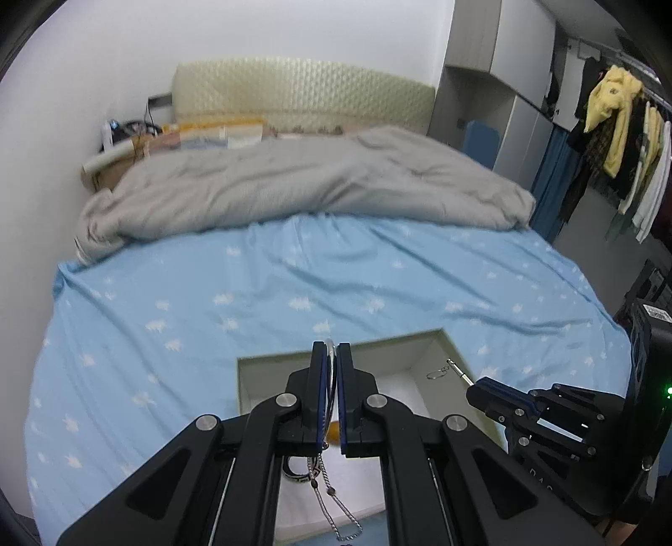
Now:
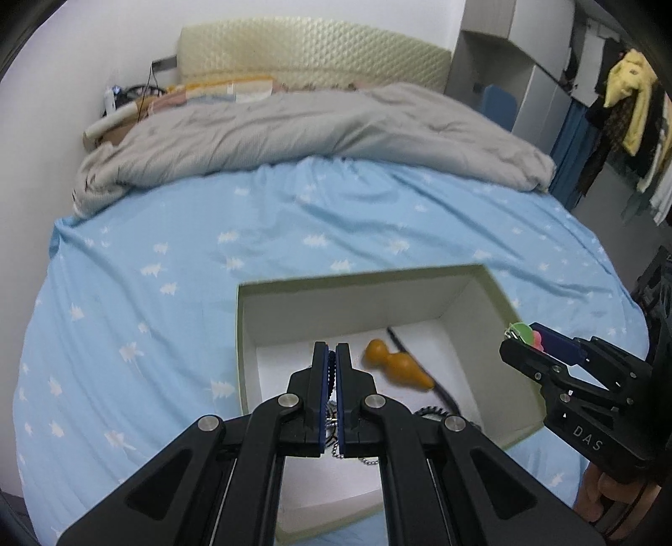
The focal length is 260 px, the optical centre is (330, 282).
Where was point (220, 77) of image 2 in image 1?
[213, 118]
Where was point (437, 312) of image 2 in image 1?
[405, 366]
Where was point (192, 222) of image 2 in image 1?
[190, 282]
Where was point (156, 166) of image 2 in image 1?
[154, 221]
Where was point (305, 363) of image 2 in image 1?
hidden
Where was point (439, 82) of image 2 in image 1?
[423, 120]
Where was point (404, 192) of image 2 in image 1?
[383, 248]
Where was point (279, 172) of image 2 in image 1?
[268, 231]
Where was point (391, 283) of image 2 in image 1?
[359, 352]
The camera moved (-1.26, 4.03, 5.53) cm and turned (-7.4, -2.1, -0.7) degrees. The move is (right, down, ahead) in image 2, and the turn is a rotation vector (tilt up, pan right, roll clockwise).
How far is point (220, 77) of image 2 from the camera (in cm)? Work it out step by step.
In image 1: (213, 118)
Lens distortion: too large to triangulate
Estimated depth ≈ 103.8 cm
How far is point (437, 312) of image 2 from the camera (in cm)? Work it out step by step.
In image 1: (405, 366)
Lens distortion: too large to triangulate
Estimated depth ≈ 30.3 cm
